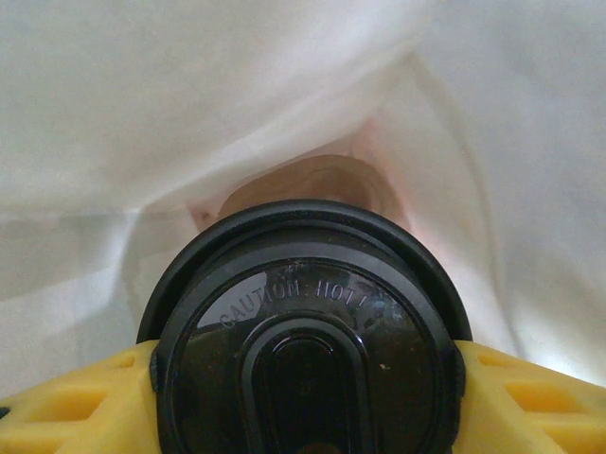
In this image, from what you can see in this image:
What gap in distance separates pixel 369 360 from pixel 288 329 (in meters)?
0.019

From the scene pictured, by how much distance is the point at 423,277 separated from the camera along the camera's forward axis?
0.099 m

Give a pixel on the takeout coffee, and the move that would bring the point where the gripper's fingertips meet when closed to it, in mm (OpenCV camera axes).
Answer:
[303, 322], offset (-2, -14, -13)

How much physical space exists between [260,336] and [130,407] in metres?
0.028

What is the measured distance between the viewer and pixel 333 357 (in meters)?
0.081

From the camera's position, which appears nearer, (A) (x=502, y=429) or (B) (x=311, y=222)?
(A) (x=502, y=429)

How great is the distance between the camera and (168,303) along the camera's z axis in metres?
0.097

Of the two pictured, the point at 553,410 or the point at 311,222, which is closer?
the point at 553,410

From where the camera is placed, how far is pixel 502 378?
7.1cm

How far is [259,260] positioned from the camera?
8.2 cm

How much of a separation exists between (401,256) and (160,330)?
0.218ft

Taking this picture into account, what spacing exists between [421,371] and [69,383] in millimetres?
72

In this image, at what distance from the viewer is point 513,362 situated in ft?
0.257

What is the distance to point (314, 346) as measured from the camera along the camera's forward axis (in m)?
0.081

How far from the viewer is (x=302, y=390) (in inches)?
3.19

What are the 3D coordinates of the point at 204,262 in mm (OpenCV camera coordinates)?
(-26, 9, 97)

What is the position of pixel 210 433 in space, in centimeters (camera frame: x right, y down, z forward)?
(-2.0, 4.5, 8.0)
